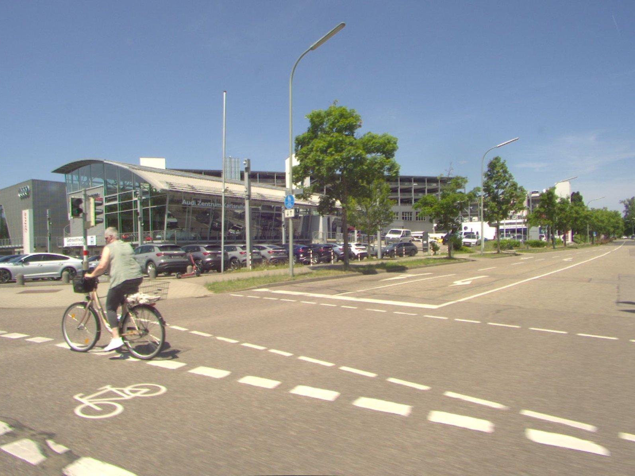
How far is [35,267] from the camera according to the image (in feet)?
59.1

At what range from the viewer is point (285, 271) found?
19.8m

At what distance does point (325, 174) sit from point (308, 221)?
1478 inches

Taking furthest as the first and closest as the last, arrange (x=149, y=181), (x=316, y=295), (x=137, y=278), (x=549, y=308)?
(x=149, y=181), (x=316, y=295), (x=549, y=308), (x=137, y=278)

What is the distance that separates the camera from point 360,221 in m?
30.4

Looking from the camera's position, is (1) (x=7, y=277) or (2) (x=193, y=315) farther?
(1) (x=7, y=277)

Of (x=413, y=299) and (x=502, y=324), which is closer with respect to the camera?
(x=502, y=324)

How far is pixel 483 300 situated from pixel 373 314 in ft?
13.0

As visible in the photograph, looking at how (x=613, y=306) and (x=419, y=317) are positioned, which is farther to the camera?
(x=613, y=306)

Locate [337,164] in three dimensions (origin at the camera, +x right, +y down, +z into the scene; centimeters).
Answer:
(82, -300, 1668)

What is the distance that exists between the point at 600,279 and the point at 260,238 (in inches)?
1311

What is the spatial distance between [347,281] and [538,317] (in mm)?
8515

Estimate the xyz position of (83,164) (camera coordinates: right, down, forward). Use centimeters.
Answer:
(-2813, -845, 4528)

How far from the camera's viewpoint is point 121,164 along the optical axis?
1519 inches

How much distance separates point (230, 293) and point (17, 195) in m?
63.9

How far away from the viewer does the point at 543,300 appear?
10883 millimetres

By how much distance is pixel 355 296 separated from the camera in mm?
11634

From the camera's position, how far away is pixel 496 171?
3767 cm

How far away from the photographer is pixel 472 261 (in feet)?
96.7

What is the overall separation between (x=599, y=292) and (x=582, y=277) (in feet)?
19.6

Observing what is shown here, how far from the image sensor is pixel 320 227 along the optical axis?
54.0 meters

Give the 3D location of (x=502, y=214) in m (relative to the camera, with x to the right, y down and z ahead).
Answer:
(17.09, -2.07, 37.35)

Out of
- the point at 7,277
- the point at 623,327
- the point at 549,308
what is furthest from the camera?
the point at 7,277
